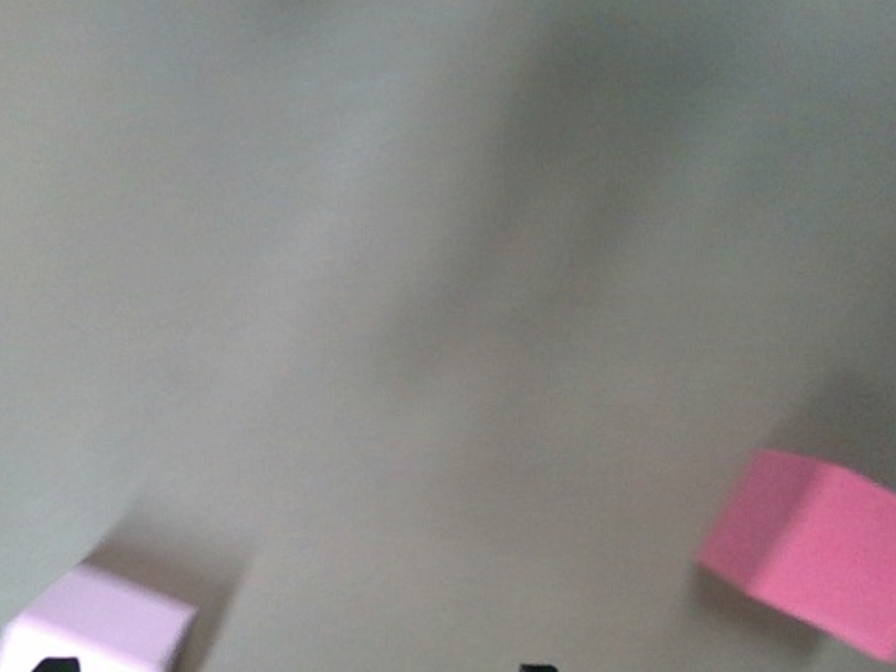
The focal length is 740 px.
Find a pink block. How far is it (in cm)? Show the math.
Pixel: (814, 539)
Edge pixels: (797, 616), (865, 479)
Size in the image = √((865 − 797)² + (616 − 479)²) = 153 px
Actual size ≈ 6.0 cm
Depth = focal length × actual size ÷ size in the image = 740 × 6.0 ÷ 153 = 29.0 cm
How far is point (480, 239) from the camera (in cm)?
32.9
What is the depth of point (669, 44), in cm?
31.9
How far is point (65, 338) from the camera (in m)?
0.34
